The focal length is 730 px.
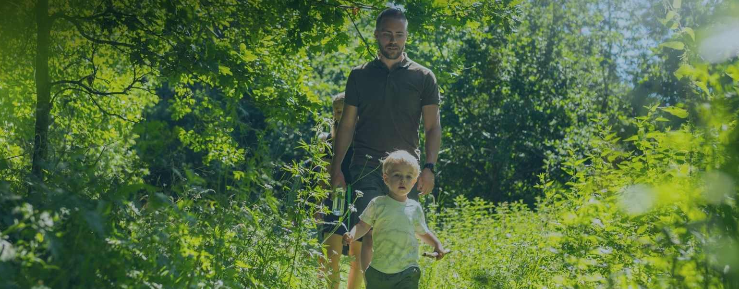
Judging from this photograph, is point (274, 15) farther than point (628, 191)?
Yes

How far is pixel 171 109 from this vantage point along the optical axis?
9.71m

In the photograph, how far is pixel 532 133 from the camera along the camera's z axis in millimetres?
23700

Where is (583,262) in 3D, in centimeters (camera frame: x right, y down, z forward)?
(90, 50, 307)

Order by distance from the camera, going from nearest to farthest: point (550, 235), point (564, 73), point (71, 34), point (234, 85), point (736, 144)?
1. point (736, 144)
2. point (550, 235)
3. point (234, 85)
4. point (71, 34)
5. point (564, 73)

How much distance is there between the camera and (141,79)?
5401mm

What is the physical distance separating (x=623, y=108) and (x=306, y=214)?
2429 centimetres

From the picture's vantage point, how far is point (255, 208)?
3459 millimetres

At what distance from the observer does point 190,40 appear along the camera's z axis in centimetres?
510

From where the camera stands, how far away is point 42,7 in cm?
507

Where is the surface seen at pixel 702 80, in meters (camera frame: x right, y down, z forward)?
(0.95, -0.18, 2.06)

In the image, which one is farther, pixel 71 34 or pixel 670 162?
pixel 71 34

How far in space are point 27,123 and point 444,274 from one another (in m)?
3.78

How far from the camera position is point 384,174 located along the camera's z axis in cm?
458

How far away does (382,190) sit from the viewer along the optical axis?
4840 mm

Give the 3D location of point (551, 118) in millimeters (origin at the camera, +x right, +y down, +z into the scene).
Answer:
(6004, -856, 23950)

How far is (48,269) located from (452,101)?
72.2 ft

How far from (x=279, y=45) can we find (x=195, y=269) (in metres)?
4.44

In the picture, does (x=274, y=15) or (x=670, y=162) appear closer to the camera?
(x=670, y=162)

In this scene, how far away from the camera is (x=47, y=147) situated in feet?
14.0

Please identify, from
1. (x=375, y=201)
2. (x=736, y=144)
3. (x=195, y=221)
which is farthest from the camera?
(x=375, y=201)

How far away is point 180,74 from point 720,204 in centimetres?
390

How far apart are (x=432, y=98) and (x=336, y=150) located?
76cm
